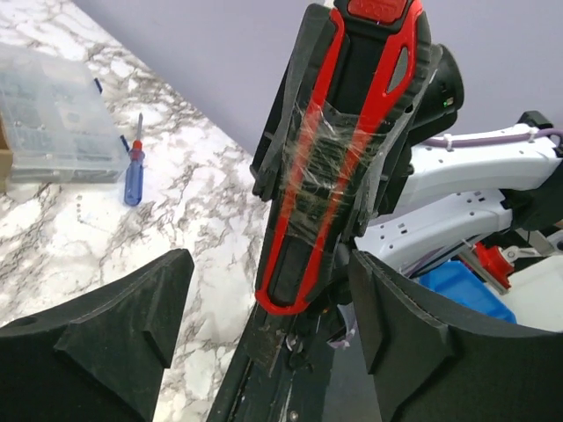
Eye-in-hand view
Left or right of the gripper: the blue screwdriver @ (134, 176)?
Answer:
left
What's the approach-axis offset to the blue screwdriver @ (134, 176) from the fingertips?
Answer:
273 mm
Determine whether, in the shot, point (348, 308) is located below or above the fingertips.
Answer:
below
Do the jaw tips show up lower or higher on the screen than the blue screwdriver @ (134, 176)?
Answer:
lower
